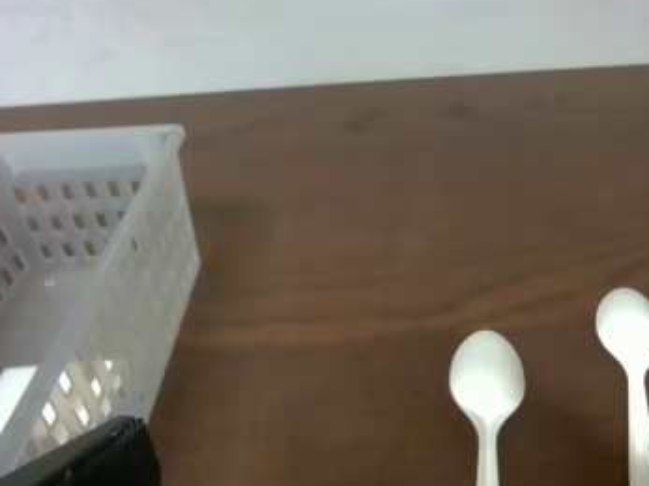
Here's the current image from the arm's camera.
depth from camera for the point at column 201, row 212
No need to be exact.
451 mm

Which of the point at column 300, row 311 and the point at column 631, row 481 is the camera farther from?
The point at column 300, row 311

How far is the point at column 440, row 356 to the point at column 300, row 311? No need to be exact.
87 mm

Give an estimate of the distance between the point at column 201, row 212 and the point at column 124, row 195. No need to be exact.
86 mm

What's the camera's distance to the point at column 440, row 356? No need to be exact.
314 mm

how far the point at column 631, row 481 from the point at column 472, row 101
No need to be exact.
387 mm

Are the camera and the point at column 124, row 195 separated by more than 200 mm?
Yes

